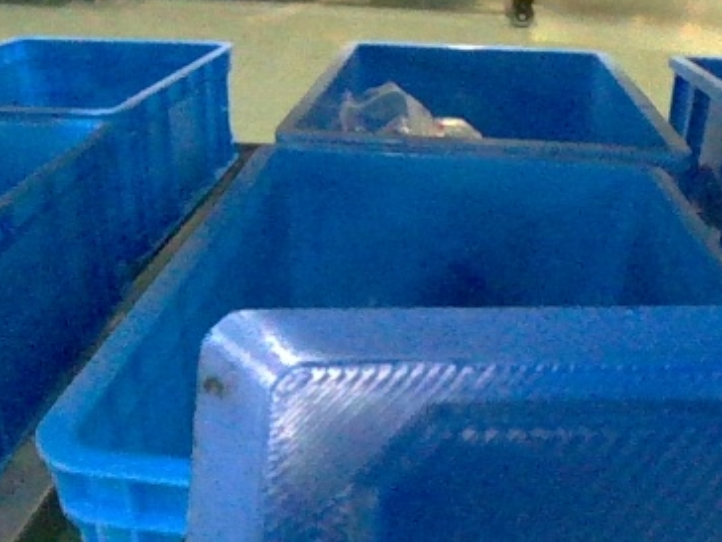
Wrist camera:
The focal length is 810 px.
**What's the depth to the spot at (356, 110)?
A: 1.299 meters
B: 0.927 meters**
B

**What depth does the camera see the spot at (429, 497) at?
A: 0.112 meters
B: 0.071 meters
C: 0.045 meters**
B

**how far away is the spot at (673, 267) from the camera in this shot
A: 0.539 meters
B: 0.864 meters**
A

